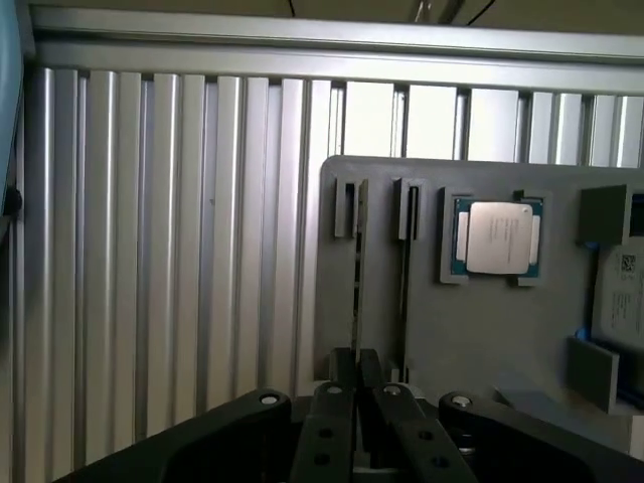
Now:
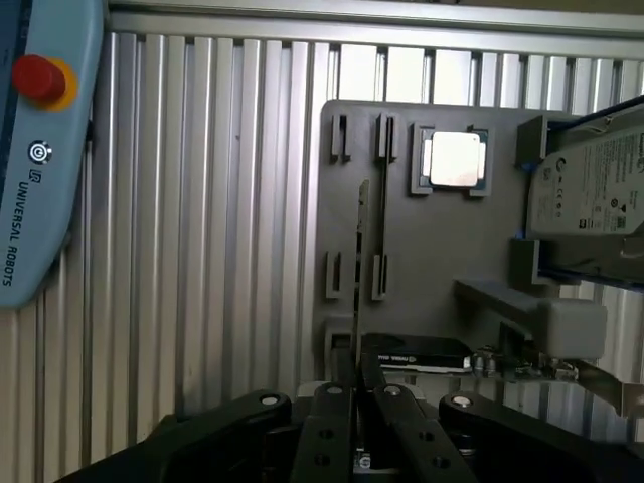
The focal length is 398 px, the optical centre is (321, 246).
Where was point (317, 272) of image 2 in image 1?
[315, 379]
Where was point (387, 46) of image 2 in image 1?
[408, 84]
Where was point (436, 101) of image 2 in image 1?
[472, 155]
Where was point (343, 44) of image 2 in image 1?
[350, 81]
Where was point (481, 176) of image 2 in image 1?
[534, 261]
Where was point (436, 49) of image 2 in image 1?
[472, 88]
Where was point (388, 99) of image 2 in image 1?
[410, 153]
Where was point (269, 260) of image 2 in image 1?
[252, 362]
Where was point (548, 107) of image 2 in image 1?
[620, 161]
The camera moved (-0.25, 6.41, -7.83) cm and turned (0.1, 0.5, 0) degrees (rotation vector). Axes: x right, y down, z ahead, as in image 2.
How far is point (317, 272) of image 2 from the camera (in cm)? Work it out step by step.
In image 1: (315, 379)
Lens distortion: small
Without the rotation = (315, 379) rotated by (-0.1, -0.5, 0) degrees = (312, 380)
Disparity in y = 380 - 272 = 108 px
Pixels from centre = 380 - 246 = 134 px
Depth = (focal length × move down - pixels from centre × move ahead) / disparity = (398 × 6.41 - 134 × (-7.83)) / 108 = (2551.18 - (-1049.22)) / 108 = 3600.4 / 108 = 33.3 cm
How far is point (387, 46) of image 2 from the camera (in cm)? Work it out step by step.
In image 1: (408, 84)
Lens distortion: small
Without the rotation = (408, 84) rotated by (-0.1, -0.5, 0) degrees = (404, 85)
Disparity in y = 85 - 46 = 39 px
Pixels from centre = 85 - 246 = -161 px
Depth = (focal length × move down - pixels from centre × move ahead) / disparity = (398 × 6.41 - (-161) × (-7.83)) / 39 = (2551.18 - 1260.63) / 39 = 1290.55 / 39 = 33.1 cm
